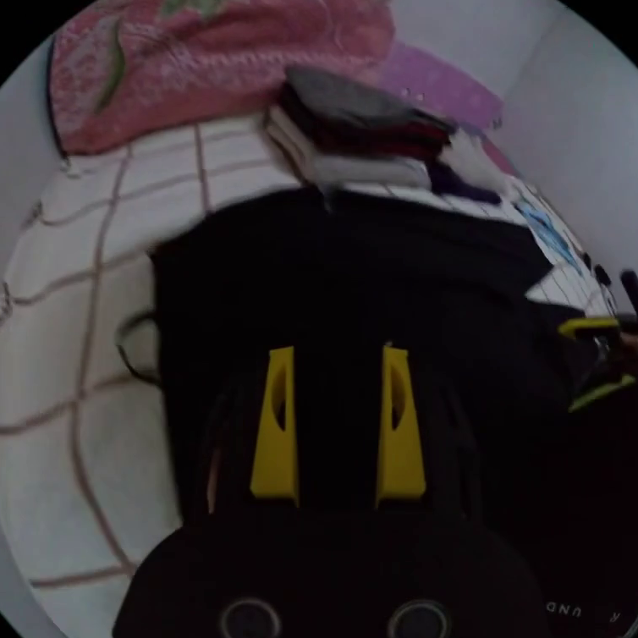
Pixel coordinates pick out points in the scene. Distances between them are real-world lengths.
Please estimate how far the point at [300, 167] lies from the point at [374, 224].
Answer: About 22.1 cm.
Which one's further back, the point at [261, 191] or the point at [260, 145]?
Answer: The point at [260, 145].
Tell me if the point at [128, 270] is farther away than the point at [134, 365]. Answer yes or no.
Answer: Yes.
depth of the point at [461, 174]
Answer: About 49.7 cm.
How much distance lies between the point at [261, 191] and the point at [134, 365], point to point?
Answer: About 34.9 cm.
From the camera, how far is the point at [300, 167]?
Answer: About 44.1 cm.
camera to the point at [374, 224] distance pls
Answer: About 35.6 cm.
What's the distance between the point at [461, 174] and the point at [260, 145]?
Answer: About 51.1 cm.
